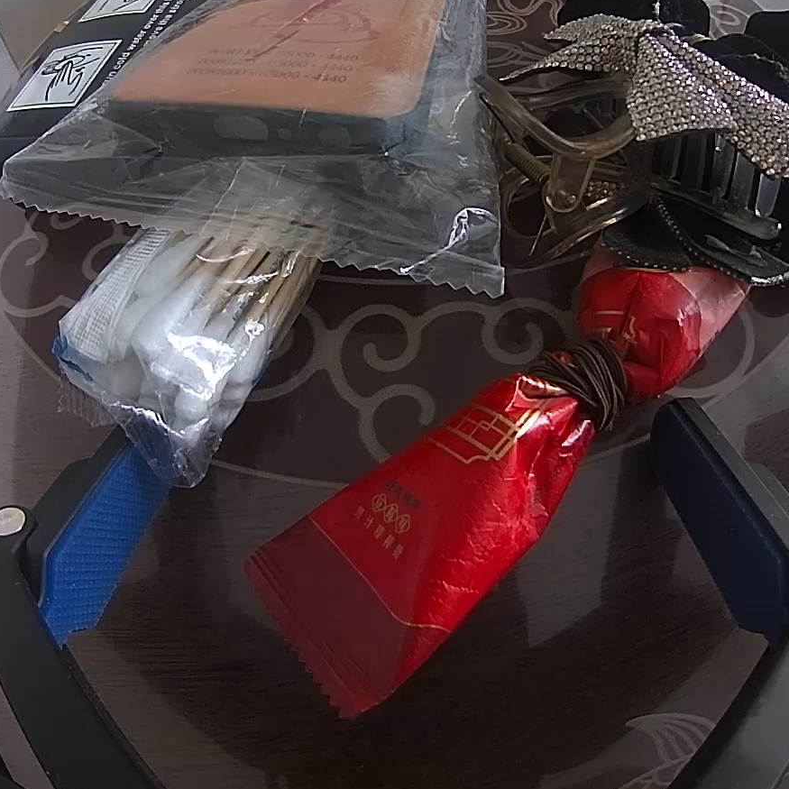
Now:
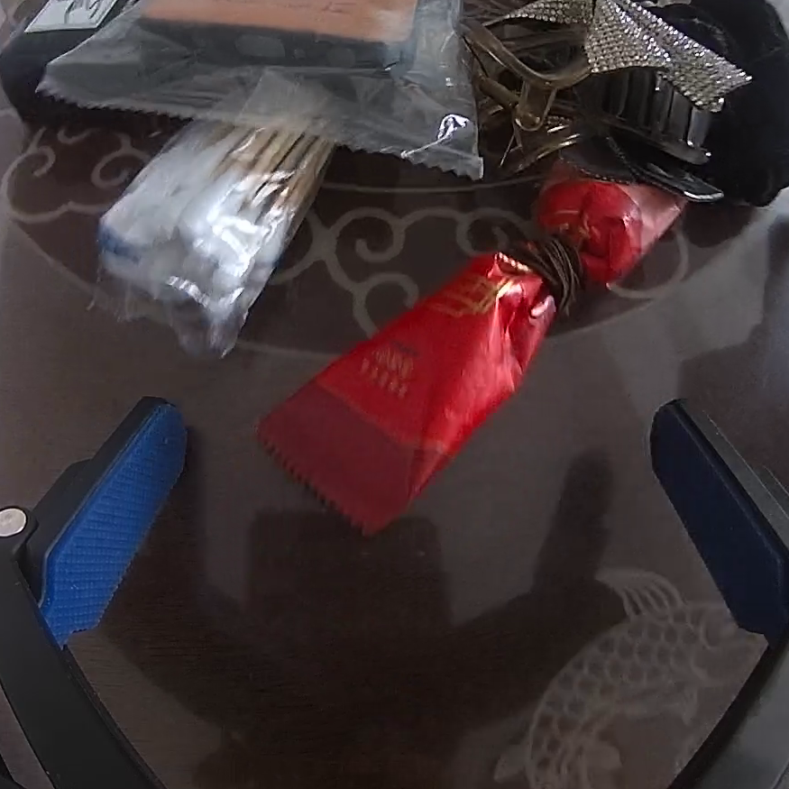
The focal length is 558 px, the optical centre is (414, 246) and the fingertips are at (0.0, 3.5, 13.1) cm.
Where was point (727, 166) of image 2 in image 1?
out of view
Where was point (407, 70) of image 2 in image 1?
[411, 152]
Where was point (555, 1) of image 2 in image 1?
[589, 44]
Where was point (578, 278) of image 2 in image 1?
[622, 393]
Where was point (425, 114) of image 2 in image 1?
[433, 209]
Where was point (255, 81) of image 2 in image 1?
[230, 175]
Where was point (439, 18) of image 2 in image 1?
[455, 77]
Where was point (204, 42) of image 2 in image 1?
[172, 131]
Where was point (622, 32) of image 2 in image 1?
[672, 83]
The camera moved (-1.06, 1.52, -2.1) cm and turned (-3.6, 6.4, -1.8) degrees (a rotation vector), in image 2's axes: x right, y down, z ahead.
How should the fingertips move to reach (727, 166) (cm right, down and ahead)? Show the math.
In image 1: out of view, so can't triangulate
Depth ≈ 15.1 cm
Right of the camera ≈ 9.6 cm
Down from the camera ≈ -2.5 cm
Offset = (right, down, depth) − fingertips = (9.6, -2.5, 15.1) − (0.0, 3.5, 13.1) = (9.6, -6.0, 2.0) cm
If I closed now, would that point be between the fingertips? no
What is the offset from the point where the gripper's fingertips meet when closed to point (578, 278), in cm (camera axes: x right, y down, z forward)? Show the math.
In image 1: (622, 393)
Lens distortion: too large to triangulate
Depth ≈ 12.4 cm
Right of the camera ≈ 3.8 cm
Down from the camera ≈ 0.7 cm
Offset = (right, down, depth) − fingertips = (3.8, 0.7, 12.4) − (0.0, 3.5, 13.1) = (3.8, -2.8, -0.7) cm
If I closed now, would that point be between the fingertips? no
